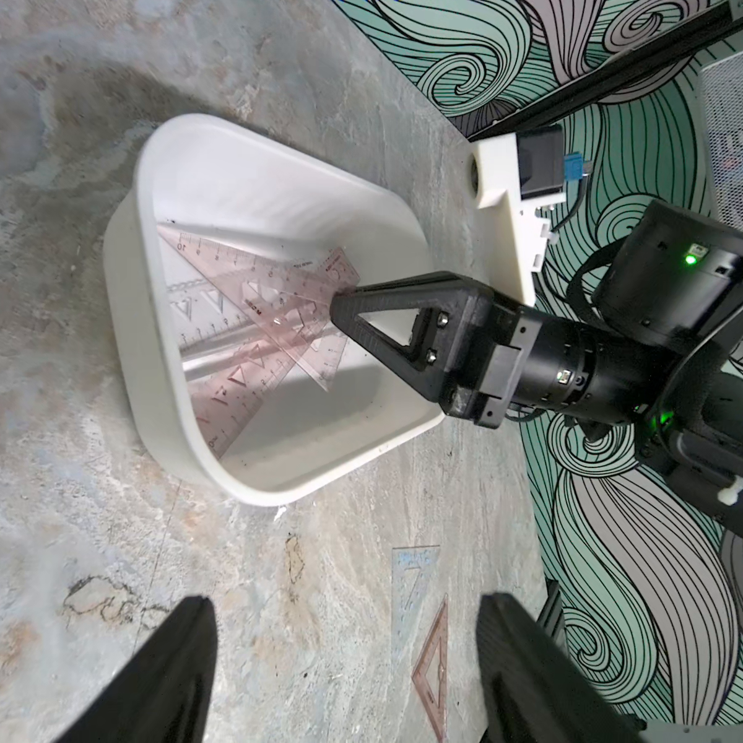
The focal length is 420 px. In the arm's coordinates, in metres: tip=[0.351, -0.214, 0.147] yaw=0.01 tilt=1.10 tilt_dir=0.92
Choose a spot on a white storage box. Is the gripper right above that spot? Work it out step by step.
White storage box: at (217, 179)
Where the gripper would land: (99, 571)
Offset right in the image ≈ 0.014 m
Offset up in the image ≈ 0.182 m
Image right, in the arm's axes = (cos(yaw), sin(yaw)) = (cos(0.01), sin(0.01)) = (1.000, 0.010)
Image up, in the arm's axes = (-sin(yaw), cos(yaw)) = (-0.010, 1.000)
Move = offset right · image right + offset up · image up = 0.014 · (1.000, 0.010) + 0.182 · (-0.010, 1.000) = (0.012, 0.182) m
New position = tip + move = (0.351, -0.214) + (0.012, 0.182) = (0.363, -0.032) m
Distance to move = √(0.012² + 0.182²) = 0.182 m
Lined up (within 0.02 m)? 0.182 ≥ 0.02, so no
